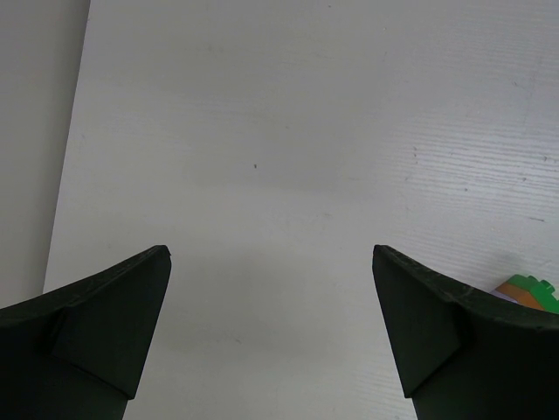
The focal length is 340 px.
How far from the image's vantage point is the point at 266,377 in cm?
28.0

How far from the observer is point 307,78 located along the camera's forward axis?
27.3 cm

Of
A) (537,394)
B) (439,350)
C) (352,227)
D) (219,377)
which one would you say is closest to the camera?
(537,394)

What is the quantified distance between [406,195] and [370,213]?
0.097ft

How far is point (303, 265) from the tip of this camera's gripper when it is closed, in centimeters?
12.9

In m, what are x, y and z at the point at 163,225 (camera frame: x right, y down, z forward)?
(-0.103, 0.009, 0.296)

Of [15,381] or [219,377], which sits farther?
[219,377]

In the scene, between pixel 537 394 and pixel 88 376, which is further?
pixel 88 376

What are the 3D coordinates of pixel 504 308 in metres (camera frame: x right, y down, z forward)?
(0.051, 0.021, 0.078)

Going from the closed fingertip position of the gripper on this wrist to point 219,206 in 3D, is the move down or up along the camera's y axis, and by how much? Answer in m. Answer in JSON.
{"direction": "up", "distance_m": 0.024}

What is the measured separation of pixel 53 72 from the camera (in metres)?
0.303

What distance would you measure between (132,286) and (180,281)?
0.603ft

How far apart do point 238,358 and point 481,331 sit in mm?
248

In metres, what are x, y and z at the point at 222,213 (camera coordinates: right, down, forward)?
(-0.050, -0.002, 0.286)

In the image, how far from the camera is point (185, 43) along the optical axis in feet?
0.958

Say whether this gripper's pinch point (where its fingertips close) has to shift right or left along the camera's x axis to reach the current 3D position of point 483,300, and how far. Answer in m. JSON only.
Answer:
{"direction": "right", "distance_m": 0.056}

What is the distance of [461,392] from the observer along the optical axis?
77 millimetres

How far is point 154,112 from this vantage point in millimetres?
297

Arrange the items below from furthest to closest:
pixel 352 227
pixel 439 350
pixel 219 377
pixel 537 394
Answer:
1. pixel 219 377
2. pixel 352 227
3. pixel 439 350
4. pixel 537 394

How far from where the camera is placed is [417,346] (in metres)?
0.101

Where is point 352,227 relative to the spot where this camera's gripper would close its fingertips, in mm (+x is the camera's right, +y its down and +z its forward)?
(61, -7, 117)

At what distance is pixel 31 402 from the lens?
0.071m

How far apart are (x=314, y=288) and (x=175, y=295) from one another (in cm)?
12.1

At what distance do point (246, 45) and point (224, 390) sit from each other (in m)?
0.289

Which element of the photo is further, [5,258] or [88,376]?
[5,258]

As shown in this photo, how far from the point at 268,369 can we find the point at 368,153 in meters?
0.191

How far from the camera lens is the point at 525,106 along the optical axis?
0.801ft
